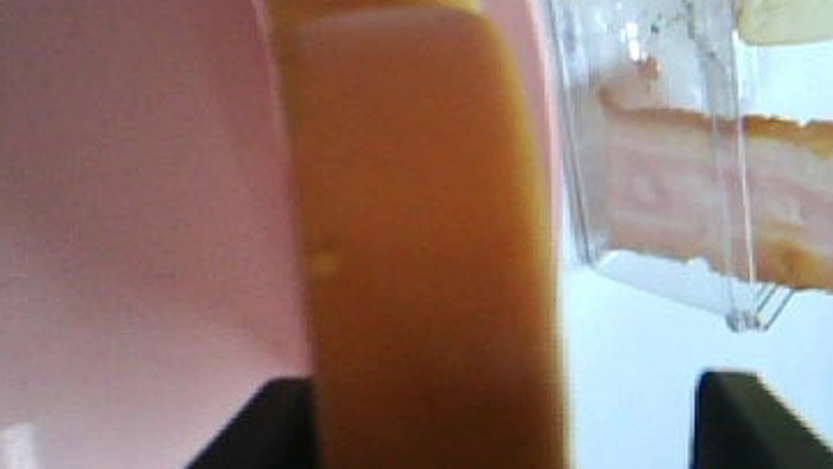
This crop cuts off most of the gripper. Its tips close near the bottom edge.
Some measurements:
Q1. Estimate how far the plate near 33,292 sits to the left or right of the gripper tips.
A: left 7 cm
B: right 7 cm
A1. A

Q2. What's the along-axis gap between the gripper tips and the plate near 33,292?
A: 3 cm
B: 11 cm
C: 8 cm
D: 5 cm
A2. D

